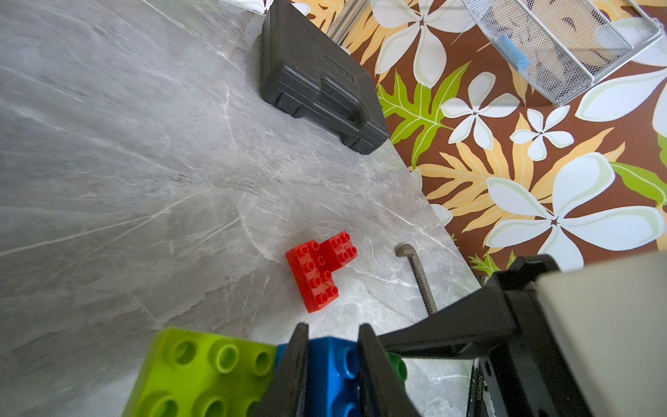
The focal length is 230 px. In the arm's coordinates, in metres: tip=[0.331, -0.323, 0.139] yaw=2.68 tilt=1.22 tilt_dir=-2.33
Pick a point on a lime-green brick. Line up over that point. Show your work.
Lime-green brick: pixel (205, 374)
Going straight down, the gripper lands at: (331, 338)
Offset right in the picture ~ -0.042 m
Offset up in the picture ~ -0.012 m
Picture right, in the arm's axes = (cos(yaw), sin(yaw)) = (cos(2.68), sin(2.68)) = (-0.895, 0.445)
Picture up, in the arm's axes = (-sin(yaw), cos(yaw)) = (-0.445, -0.895)
Move = offset right * picture right + offset up * picture up = -0.042 * (-0.895, 0.445) + (-0.012) * (-0.445, -0.895) = (0.043, -0.008) m
New position = tip + move = (0.331, -0.323) + (0.043, -0.008) = (0.374, -0.331) m
Distance to move = sqrt(0.043**2 + (-0.008)**2) = 0.044 m
Lined up already (within 0.02 m)? 0.044 >= 0.02, so no
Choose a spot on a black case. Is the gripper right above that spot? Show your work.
Black case: pixel (313, 79)
Going straight down, the gripper lands at: (331, 338)
Offset right in the picture ~ 0.016 m (measured parallel to the ground, though from here the point appears left of the landing spot)
Offset up in the picture ~ 0.314 m
Picture right, in the arm's axes = (cos(yaw), sin(yaw)) = (cos(2.68), sin(2.68)) = (-0.895, 0.445)
Picture up, in the arm's axes = (-sin(yaw), cos(yaw)) = (-0.445, -0.895)
Move = offset right * picture right + offset up * picture up = 0.016 * (-0.895, 0.445) + 0.314 * (-0.445, -0.895) = (-0.154, -0.274) m
New position = tip + move = (0.331, -0.323) + (-0.154, -0.274) = (0.177, -0.597) m
Distance to move = sqrt((-0.154)**2 + (-0.274)**2) = 0.314 m
Lined up (within 0.02 m)? 0.314 >= 0.02, so no
